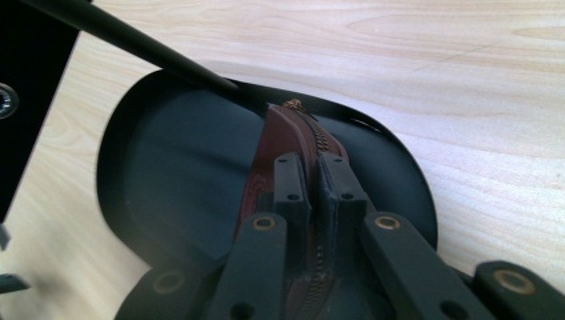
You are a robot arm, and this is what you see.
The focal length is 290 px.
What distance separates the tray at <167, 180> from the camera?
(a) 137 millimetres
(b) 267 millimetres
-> b
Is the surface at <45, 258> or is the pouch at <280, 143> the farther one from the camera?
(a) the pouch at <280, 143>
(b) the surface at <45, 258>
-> b
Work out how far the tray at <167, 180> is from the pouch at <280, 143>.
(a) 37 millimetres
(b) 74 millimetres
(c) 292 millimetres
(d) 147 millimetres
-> d
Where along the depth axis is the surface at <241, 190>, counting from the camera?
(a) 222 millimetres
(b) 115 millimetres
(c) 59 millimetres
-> a
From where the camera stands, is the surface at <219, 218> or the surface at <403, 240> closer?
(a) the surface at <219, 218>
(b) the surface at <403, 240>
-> b
